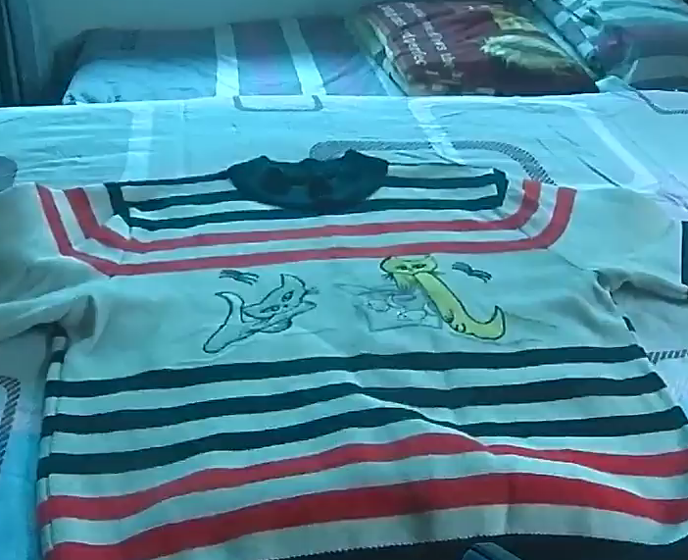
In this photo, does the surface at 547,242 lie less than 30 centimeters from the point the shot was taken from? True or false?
false
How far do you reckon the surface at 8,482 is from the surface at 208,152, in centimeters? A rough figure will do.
46 centimeters
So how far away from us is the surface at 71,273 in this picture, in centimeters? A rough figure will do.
55 centimeters
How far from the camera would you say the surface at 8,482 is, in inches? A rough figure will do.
16 inches
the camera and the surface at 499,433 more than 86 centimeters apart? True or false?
false
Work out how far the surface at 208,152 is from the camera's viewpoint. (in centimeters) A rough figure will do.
78 centimeters
